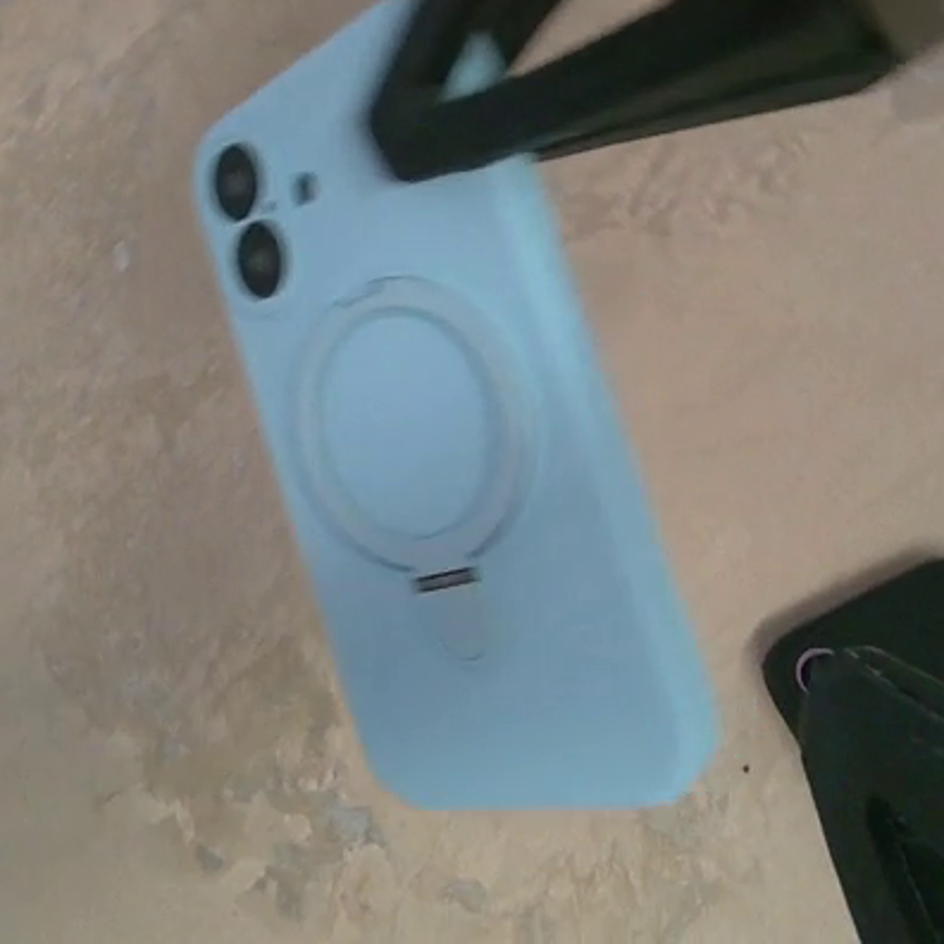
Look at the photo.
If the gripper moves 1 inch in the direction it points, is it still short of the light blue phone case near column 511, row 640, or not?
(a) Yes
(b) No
a
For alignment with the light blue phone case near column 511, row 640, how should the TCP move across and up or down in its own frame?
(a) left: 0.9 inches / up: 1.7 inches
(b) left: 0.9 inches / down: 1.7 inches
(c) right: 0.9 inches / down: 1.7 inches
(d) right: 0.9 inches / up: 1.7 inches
c
